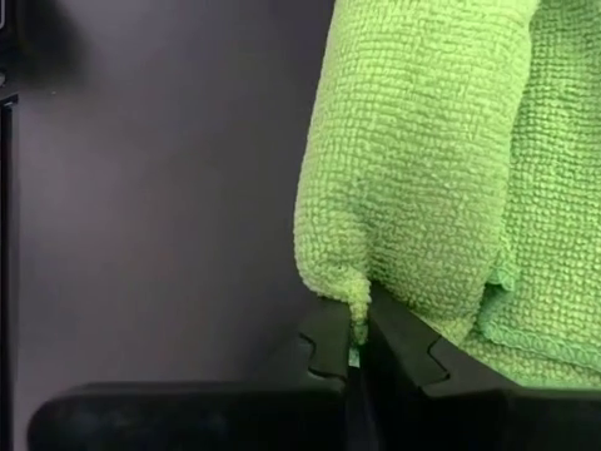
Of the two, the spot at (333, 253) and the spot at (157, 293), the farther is the spot at (157, 293).
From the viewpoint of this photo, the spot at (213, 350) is 12.6 cm away.
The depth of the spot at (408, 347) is 6.9 cm.
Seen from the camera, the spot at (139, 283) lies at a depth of 13.9 cm.
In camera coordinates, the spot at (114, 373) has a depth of 13.6 cm.
